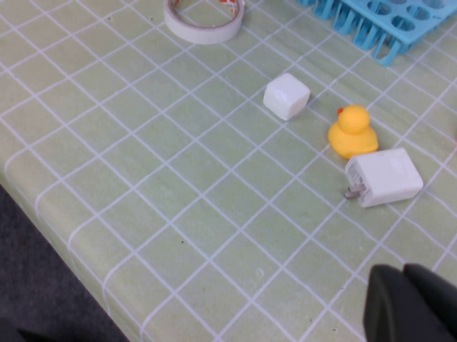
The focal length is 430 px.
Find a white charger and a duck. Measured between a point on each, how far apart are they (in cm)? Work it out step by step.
White charger: pixel (383, 177), depth ≈ 39.9 cm
Duck: pixel (353, 137), depth ≈ 42.8 cm
Difference across the image ≈ 4.4 cm
Depth difference = 42.8 − 39.9 = 2.9 cm
Total distance = √(difference across the image² + depth difference²) = √(4.4² + 2.9²) = 5.3 cm
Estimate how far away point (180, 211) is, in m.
0.395
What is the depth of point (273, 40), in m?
0.532
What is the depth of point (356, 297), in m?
0.368
